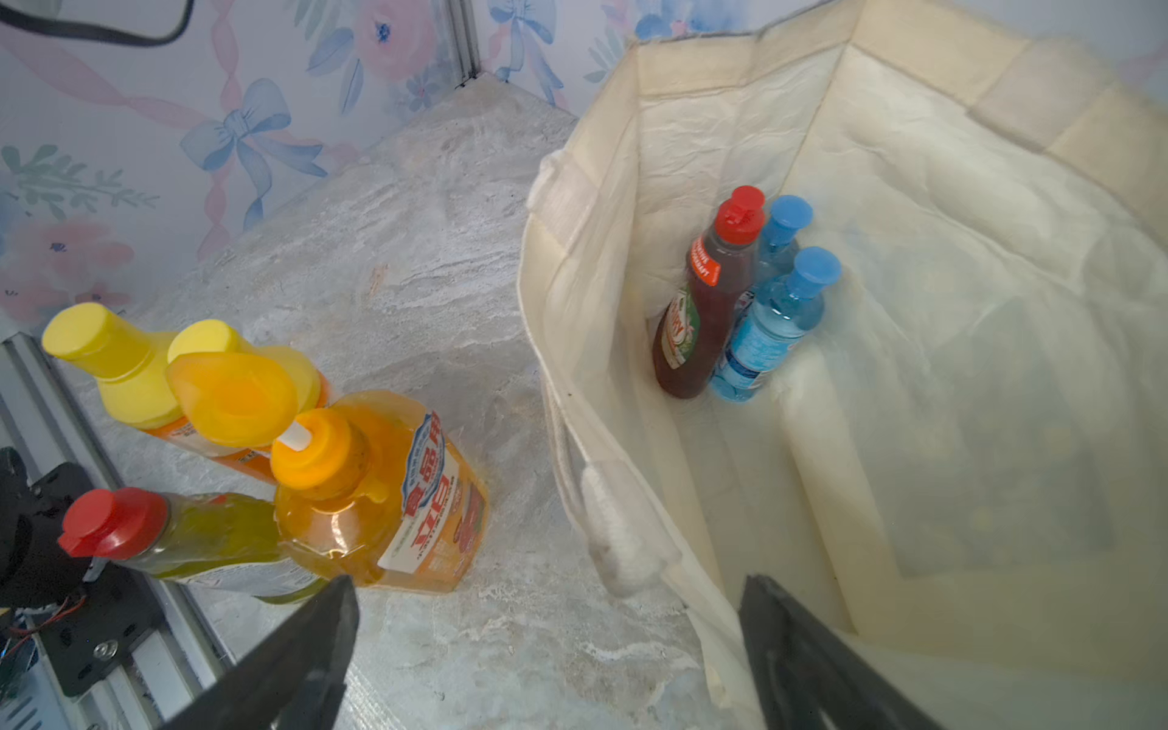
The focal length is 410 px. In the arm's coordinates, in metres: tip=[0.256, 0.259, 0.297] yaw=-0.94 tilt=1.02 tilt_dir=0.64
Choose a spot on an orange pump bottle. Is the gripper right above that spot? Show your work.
Orange pump bottle: at (379, 493)
Going straight down, the gripper lands at: (565, 625)
Gap right in the picture ≈ -0.087 m
Gap up in the picture ≈ 0.046 m
Picture right, in the arm's axes = (cos(yaw), sin(yaw)) = (cos(-0.94), sin(-0.94)) = (0.590, -0.808)
Picture up, in the arm's axes = (-sin(yaw), cos(yaw)) = (0.808, 0.590)
Move = gap right * picture right + gap up * picture up = -0.087 * (0.590, -0.808) + 0.046 * (0.808, 0.590) = (-0.014, 0.097) m
New position = tip + move = (0.256, 0.259) + (-0.014, 0.097) = (0.242, 0.356) m
Distance to move = sqrt((-0.014)^2 + 0.097^2) = 0.098 m
Lined up (within 0.02 m)? 0.098 >= 0.02, so no
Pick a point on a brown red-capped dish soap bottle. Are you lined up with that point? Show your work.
Brown red-capped dish soap bottle: at (701, 317)
Going straight down, the gripper lands at: (565, 625)
Gap right in the picture ≈ 0.110 m
Gap up in the picture ≈ 0.196 m
Picture right, in the arm's axes = (cos(yaw), sin(yaw)) = (cos(-0.94), sin(-0.94)) = (0.590, -0.808)
Picture up, in the arm's axes = (-sin(yaw), cos(yaw)) = (0.808, 0.590)
Move = gap right * picture right + gap up * picture up = 0.110 * (0.590, -0.808) + 0.196 * (0.808, 0.590) = (0.223, 0.027) m
New position = tip + move = (0.256, 0.259) + (0.223, 0.027) = (0.479, 0.286) m
Distance to move = sqrt(0.223^2 + 0.027^2) = 0.225 m
Lined up (within 0.02 m)? 0.225 >= 0.02, so no
